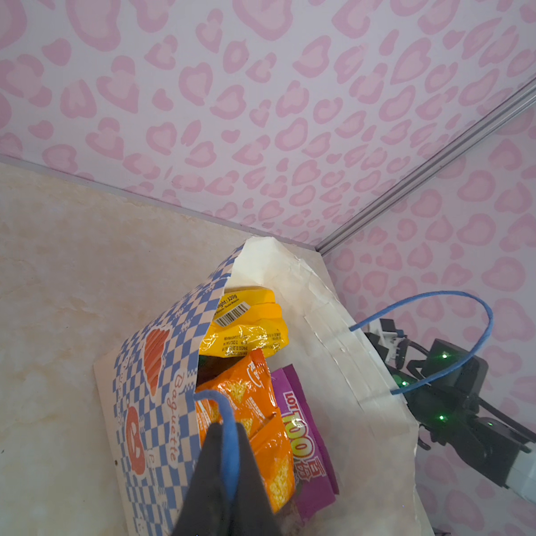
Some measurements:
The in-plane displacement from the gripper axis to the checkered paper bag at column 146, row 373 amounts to 61 mm left and 95 mm down.
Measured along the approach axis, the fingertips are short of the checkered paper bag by 124 mm.
